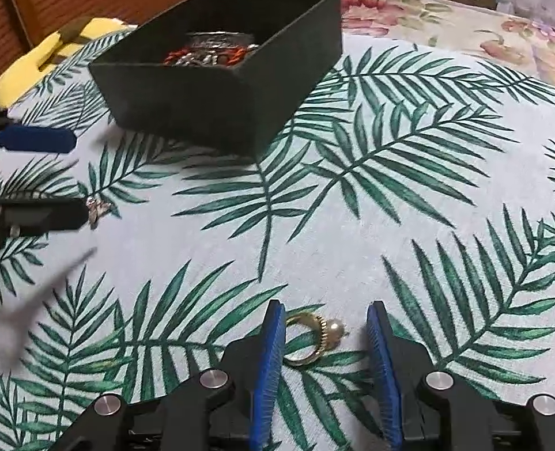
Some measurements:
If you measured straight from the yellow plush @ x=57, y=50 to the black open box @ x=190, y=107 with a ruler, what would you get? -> 680 mm
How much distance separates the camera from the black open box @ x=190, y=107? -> 181 mm
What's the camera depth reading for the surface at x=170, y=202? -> 184 mm
